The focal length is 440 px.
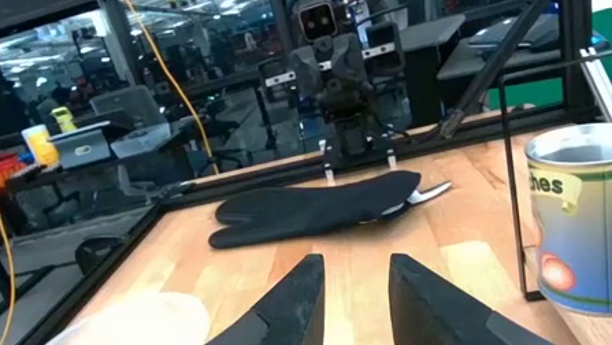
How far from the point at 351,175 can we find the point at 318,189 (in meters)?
0.087

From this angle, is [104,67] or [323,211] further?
[104,67]

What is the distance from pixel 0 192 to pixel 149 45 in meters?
1.678

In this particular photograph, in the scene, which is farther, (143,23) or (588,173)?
(143,23)

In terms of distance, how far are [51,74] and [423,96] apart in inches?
129.62

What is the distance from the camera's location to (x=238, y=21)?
3.425 m

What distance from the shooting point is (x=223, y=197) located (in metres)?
0.792

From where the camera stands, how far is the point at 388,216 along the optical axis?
54.6cm

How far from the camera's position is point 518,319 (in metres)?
0.330

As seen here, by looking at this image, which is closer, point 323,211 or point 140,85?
point 323,211

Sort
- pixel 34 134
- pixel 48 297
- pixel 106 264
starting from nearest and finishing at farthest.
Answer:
pixel 106 264, pixel 34 134, pixel 48 297

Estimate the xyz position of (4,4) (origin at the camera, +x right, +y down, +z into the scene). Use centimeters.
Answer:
(-206.1, -114.6, 309.6)

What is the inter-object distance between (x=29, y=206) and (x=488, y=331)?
4.572m

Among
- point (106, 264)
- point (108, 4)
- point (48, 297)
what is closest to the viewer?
point (106, 264)

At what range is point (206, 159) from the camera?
113.43 inches

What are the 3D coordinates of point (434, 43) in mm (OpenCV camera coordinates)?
(299, -299, 1037)

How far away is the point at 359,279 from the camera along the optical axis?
0.440m

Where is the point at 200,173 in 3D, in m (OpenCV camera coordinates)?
(-0.679, 0.007, 2.877)

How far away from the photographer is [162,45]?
3454 millimetres

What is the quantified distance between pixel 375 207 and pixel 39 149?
7.115 feet

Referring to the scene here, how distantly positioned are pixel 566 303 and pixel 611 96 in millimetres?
492

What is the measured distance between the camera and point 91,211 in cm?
385.0

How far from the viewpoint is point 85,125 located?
6.964 ft
